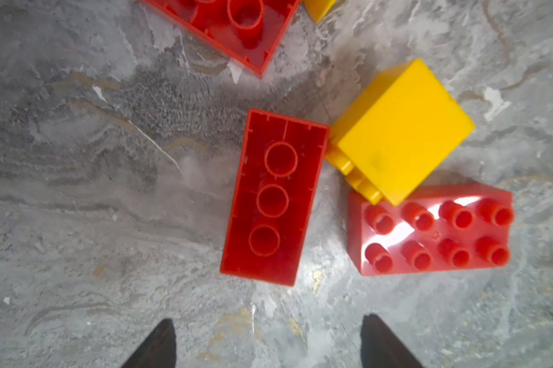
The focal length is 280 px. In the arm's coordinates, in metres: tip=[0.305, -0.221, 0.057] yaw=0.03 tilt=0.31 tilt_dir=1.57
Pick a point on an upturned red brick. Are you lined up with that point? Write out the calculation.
Upturned red brick: at (275, 196)
Where the gripper would land: (265, 266)
Error right in the picture ≈ 0.005 m
Error up in the picture ≈ 0.038 m
Picture right, in the arm's axes = (cos(yaw), sin(yaw)) = (cos(0.03), sin(0.03)) = (1.000, 0.030)
Picture up, in the arm's axes = (-sin(yaw), cos(yaw)) = (-0.030, 1.000)
Move = error right × picture right + error up × picture up = 0.005 × (1.000, 0.030) + 0.038 × (-0.030, 1.000) = (0.004, 0.038) m
Target = tip + move = (0.305, -0.221) + (0.004, 0.038) = (0.309, -0.183) m
Length of the move = √(0.004² + 0.038²) = 0.038 m
Lined up (within 0.02 m)? 0.038 ≥ 0.02, so no
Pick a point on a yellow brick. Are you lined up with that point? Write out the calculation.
Yellow brick: at (400, 131)
Where the gripper would land: (265, 266)
Error right in the picture ≈ 0.048 m
Error up in the picture ≈ 0.063 m
Picture right, in the arm's axes = (cos(yaw), sin(yaw)) = (cos(0.03), sin(0.03)) = (1.000, 0.030)
Picture up, in the arm's axes = (-sin(yaw), cos(yaw)) = (-0.030, 1.000)
Move = error right × picture right + error up × picture up = 0.048 × (1.000, 0.030) + 0.063 × (-0.030, 1.000) = (0.046, 0.064) m
Target = tip + move = (0.305, -0.221) + (0.046, 0.064) = (0.351, -0.157) m
Length of the move = √(0.046² + 0.064²) = 0.079 m
Lined up (within 0.02 m)? 0.079 ≥ 0.02, so no
